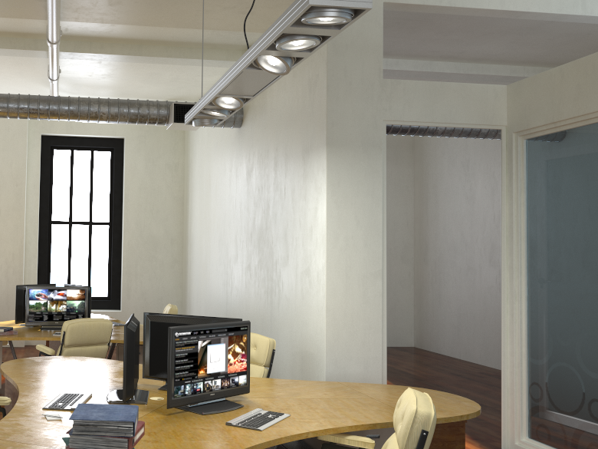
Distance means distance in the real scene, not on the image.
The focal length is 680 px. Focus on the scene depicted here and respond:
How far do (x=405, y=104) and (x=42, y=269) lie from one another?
8085 millimetres

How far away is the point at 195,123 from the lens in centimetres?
573

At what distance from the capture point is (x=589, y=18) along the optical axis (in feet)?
24.7

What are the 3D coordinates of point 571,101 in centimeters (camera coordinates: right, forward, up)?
(219, 633, 102)

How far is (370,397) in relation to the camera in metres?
5.22

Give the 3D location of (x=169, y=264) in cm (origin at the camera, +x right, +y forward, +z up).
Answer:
(-243, 1279, -76)

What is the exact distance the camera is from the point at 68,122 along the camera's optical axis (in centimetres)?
1221

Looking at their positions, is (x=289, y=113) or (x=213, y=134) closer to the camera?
(x=289, y=113)

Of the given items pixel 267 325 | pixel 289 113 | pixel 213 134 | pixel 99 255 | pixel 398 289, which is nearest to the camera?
pixel 289 113

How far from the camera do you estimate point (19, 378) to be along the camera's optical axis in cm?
503

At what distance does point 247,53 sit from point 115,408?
2172 mm

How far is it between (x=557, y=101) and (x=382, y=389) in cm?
292

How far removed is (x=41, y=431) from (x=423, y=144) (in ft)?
38.2

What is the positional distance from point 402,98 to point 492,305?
636 cm

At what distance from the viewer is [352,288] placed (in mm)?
6485

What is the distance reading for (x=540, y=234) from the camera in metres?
6.75

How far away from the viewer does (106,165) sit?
796 inches

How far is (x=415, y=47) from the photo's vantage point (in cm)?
929

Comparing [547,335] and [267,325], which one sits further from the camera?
[267,325]

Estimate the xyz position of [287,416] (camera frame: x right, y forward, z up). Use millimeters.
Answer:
(-75, 4403, -1208)

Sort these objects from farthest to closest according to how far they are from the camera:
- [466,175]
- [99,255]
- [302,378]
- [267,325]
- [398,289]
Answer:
[99,255]
[398,289]
[466,175]
[267,325]
[302,378]

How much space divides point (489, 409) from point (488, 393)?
1.08 metres
